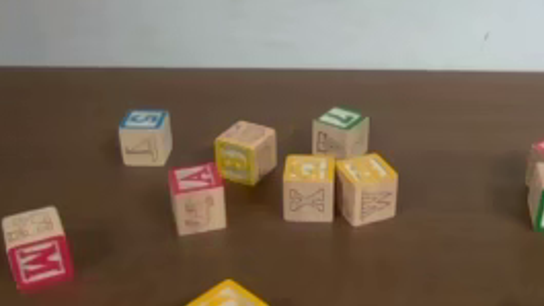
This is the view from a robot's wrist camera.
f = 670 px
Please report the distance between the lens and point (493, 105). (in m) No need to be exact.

0.55

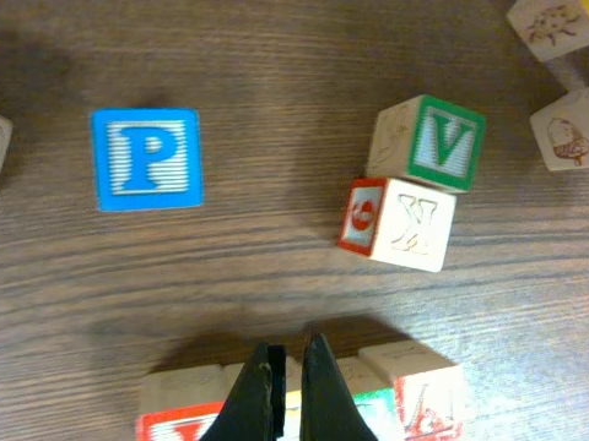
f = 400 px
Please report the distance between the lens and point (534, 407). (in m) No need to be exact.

0.21

